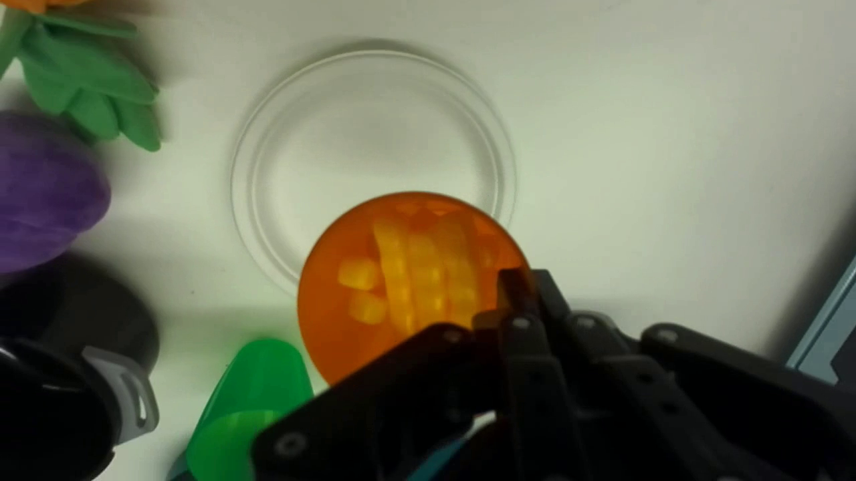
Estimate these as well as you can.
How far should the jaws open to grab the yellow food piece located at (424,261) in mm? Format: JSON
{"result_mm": 12}
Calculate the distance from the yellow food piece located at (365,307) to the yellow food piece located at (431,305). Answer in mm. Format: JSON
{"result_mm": 24}
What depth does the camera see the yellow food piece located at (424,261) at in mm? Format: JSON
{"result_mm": 173}
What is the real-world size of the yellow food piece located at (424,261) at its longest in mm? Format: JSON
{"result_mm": 19}
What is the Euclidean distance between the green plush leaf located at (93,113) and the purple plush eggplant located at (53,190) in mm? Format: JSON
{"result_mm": 43}
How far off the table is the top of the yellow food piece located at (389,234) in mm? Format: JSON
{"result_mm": 146}
